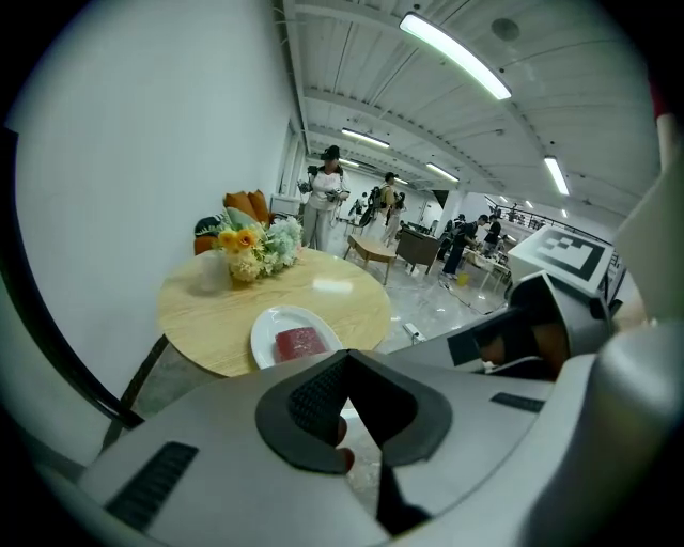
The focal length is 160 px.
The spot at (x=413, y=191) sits 462.6 centimeters from the camera.
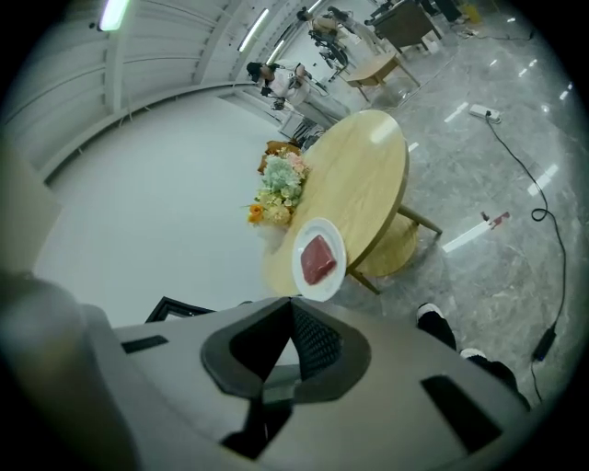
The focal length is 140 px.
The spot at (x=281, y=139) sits 233.2 centimeters from the camera.
